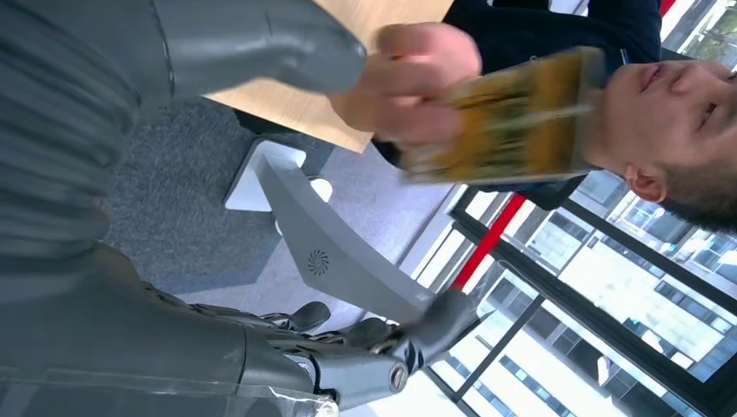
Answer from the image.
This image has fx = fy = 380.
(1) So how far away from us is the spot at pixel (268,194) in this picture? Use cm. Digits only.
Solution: 134.0
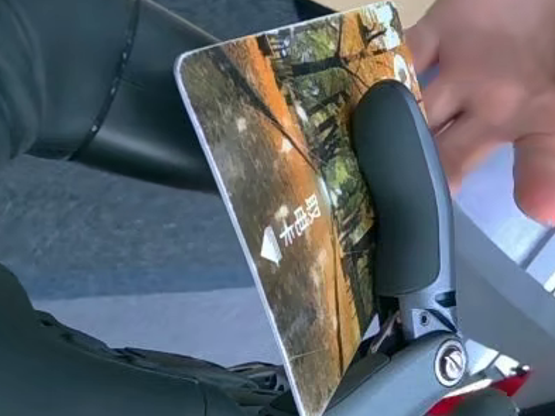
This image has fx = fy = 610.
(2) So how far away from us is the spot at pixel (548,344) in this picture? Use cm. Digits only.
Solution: 96.4
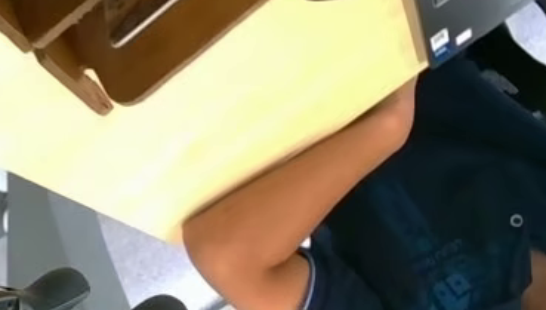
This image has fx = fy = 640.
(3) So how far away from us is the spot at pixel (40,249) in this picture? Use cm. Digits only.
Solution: 121.0
